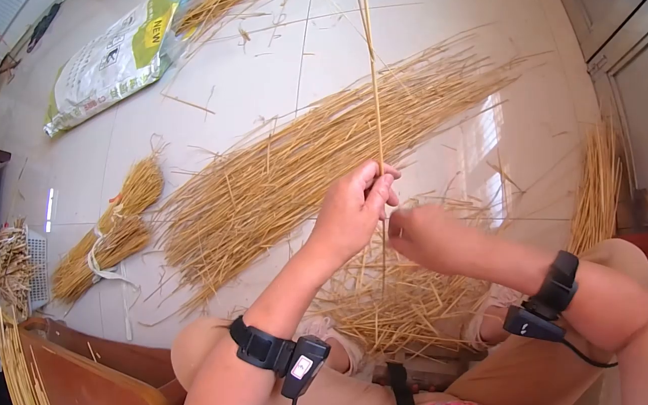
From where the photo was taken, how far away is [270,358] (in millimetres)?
273

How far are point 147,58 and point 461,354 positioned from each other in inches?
53.08

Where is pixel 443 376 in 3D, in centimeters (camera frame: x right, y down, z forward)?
(20.9, 31.4, 46.5)

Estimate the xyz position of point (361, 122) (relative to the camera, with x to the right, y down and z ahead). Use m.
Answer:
(0.087, -0.197, 0.734)

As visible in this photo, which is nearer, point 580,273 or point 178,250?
point 580,273

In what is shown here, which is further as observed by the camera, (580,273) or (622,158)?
(622,158)

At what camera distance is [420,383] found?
0.470 metres

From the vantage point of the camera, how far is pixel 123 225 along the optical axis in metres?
0.785

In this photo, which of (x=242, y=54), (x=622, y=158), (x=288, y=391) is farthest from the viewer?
(x=242, y=54)

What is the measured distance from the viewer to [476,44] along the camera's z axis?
0.723 meters

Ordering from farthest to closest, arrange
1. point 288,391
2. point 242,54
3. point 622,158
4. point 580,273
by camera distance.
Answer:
1. point 242,54
2. point 622,158
3. point 288,391
4. point 580,273

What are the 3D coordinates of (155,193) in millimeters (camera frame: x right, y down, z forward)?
(-503, -37, 821)

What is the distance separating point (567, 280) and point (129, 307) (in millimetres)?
1093

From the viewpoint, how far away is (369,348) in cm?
63.7

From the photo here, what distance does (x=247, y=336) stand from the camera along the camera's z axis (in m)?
0.276

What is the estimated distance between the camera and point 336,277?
71.1 centimetres

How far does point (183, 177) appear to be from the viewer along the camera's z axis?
0.853 m

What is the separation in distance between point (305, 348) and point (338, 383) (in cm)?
18.0

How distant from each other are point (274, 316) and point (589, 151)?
845 millimetres

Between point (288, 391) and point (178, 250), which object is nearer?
point (288, 391)

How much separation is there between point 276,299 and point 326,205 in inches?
4.17

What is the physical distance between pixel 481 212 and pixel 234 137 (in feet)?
2.233

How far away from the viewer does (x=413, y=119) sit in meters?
0.711
